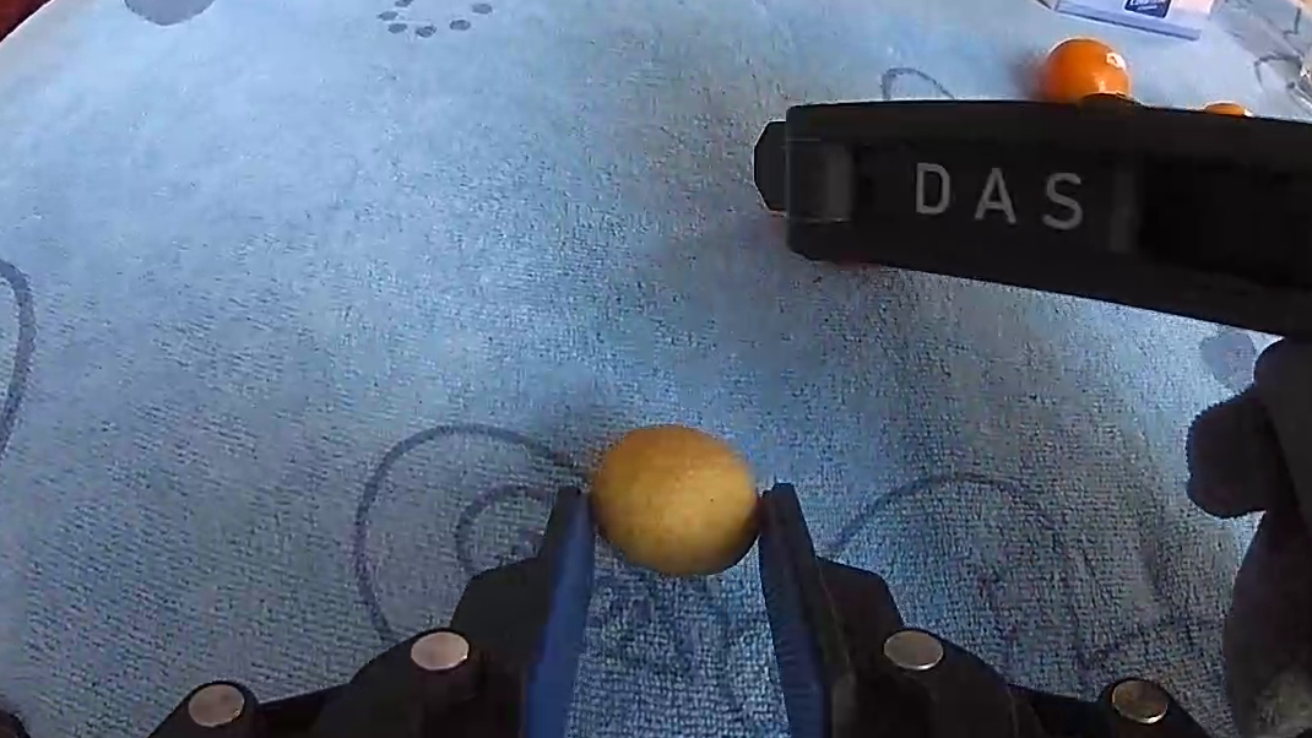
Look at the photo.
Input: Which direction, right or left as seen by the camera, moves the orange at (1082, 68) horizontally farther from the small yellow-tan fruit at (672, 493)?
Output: right
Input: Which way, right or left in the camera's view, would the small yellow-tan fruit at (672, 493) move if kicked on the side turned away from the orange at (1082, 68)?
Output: right
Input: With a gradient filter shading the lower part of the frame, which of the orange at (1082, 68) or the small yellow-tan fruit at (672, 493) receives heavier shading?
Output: the small yellow-tan fruit
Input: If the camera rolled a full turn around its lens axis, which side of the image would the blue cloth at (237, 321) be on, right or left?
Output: left
